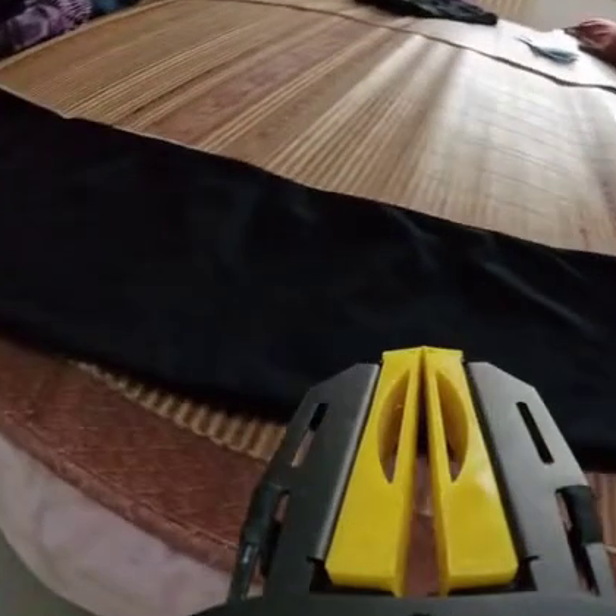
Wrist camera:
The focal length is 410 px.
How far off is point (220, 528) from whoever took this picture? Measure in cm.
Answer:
~24.5cm
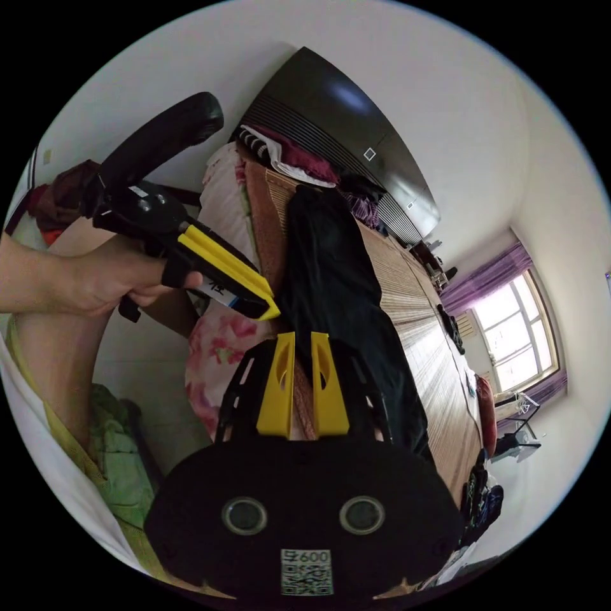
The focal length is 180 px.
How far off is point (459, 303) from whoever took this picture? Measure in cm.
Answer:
~360.1cm
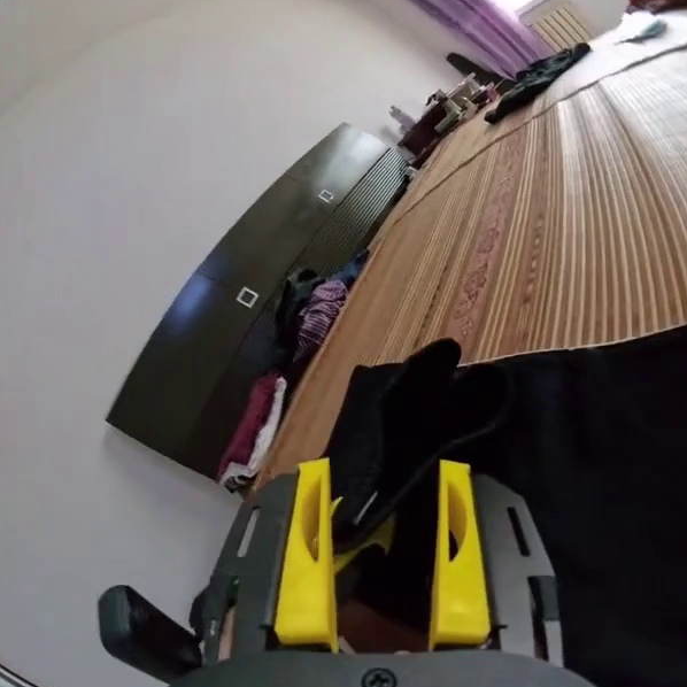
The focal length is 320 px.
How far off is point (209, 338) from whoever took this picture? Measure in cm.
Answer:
~157.9cm
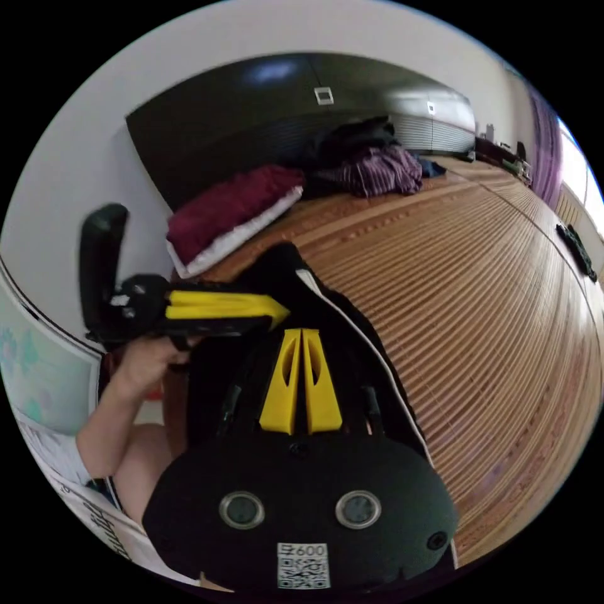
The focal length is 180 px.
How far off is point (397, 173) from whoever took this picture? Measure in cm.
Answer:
~40.5cm
